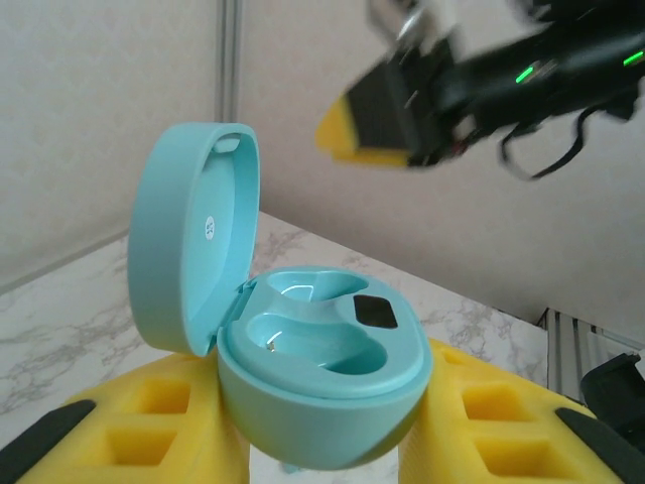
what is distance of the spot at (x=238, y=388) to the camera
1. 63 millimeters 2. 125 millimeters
1
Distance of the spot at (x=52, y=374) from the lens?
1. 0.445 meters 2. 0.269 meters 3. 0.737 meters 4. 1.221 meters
1
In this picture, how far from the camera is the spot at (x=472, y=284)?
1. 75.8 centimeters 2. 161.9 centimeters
1
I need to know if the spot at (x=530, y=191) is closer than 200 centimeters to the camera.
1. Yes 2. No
1
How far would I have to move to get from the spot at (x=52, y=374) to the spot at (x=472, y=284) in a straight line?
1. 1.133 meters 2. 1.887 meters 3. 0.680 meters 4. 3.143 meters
3
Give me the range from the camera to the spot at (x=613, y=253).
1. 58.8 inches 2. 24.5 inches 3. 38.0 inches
2
